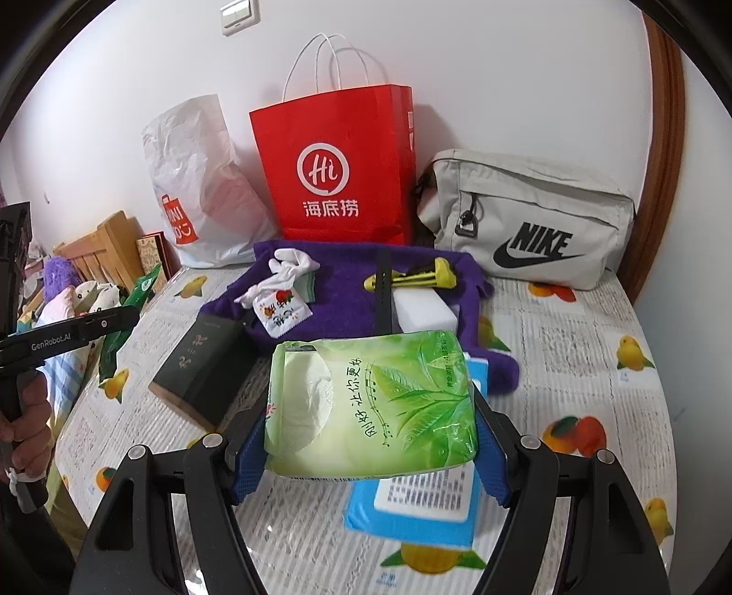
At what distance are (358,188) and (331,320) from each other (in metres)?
0.194

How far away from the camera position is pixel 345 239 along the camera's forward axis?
446 millimetres

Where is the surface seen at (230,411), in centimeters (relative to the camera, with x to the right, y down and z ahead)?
(-16.1, 11.4, 27.7)

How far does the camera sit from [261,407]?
0.307 ft

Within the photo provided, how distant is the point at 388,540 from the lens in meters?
0.174

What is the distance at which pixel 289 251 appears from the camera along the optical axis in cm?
40.2

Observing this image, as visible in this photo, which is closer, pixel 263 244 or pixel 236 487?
pixel 236 487

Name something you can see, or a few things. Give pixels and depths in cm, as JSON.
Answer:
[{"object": "pale-green plastic tissue pack", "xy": [370, 411], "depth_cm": 9.2}, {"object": "purple towel", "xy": [347, 293], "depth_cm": 39.5}]

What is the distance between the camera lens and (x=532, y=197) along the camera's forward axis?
0.316m

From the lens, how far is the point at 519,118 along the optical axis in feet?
1.122

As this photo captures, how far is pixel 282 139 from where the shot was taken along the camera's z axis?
0.353m

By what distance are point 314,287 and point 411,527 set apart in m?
0.334

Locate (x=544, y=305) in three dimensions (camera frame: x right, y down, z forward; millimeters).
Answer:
(247, -8, 350)

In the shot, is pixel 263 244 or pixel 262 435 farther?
pixel 263 244

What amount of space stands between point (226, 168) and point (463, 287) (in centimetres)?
42.8

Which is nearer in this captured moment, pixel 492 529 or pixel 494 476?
pixel 494 476

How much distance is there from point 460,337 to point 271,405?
23.7 centimetres

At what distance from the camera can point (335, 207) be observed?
41.3cm
